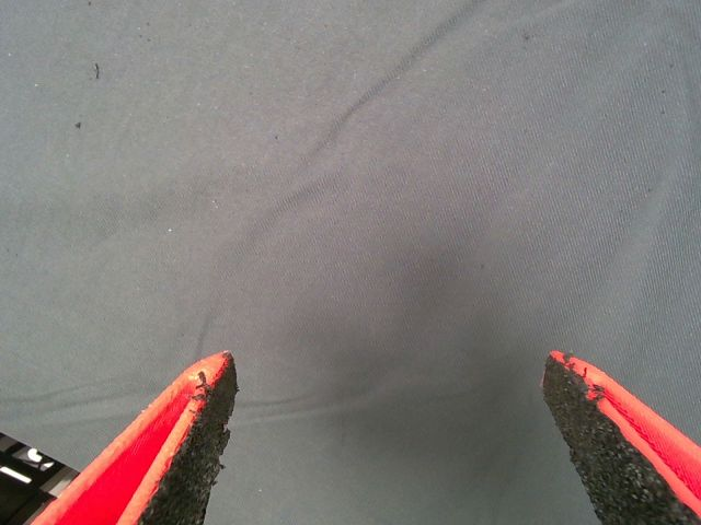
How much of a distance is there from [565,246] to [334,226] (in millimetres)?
99

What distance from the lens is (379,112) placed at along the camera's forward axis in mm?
170

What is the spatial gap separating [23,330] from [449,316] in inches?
7.69

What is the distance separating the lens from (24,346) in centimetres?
19.4

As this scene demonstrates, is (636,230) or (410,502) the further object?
(410,502)

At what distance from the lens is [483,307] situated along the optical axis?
18.6 cm

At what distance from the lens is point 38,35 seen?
16.5 cm

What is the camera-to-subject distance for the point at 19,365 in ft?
0.645

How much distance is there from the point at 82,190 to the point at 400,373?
0.160 m

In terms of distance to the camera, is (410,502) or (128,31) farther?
(410,502)

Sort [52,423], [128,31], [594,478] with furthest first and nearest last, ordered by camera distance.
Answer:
[52,423]
[128,31]
[594,478]

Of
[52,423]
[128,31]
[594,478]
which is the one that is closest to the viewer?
[594,478]

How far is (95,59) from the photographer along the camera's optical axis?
16.6 centimetres

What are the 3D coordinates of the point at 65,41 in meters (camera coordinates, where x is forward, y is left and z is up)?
(0.165, 0.114, 0.091)

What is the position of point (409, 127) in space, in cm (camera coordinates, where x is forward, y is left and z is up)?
(17.1, -2.2, 5.8)

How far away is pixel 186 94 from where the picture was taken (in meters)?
0.169

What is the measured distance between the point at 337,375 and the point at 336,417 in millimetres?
21

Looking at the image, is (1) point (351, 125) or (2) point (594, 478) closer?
(2) point (594, 478)

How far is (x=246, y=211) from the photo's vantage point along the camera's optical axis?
179 millimetres

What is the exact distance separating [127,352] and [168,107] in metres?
0.111

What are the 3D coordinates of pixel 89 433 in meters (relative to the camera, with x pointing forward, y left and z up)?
(0.203, 0.129, -0.080)

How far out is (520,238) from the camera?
0.180 m

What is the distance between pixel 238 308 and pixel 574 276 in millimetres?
149
